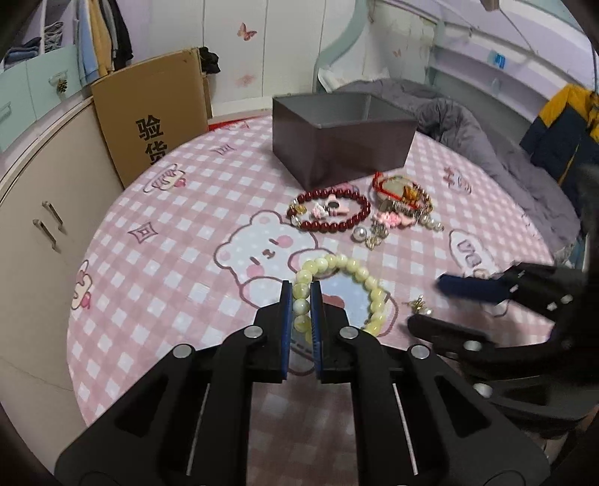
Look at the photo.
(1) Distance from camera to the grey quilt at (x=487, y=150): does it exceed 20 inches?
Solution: yes
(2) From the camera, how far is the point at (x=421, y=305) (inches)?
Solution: 5.6
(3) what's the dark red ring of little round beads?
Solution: a beaded bracelet
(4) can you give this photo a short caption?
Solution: robot gripper reaching over jewelry on a table
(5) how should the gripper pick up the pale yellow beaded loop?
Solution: pinch it gently by a few beads and lift slowly so the string doesn't snap.
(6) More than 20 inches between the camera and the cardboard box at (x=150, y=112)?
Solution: yes
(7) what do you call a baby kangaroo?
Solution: a joey
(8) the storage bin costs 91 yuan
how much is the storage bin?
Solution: 91 yuan
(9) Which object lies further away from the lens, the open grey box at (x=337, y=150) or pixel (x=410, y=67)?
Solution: pixel (x=410, y=67)
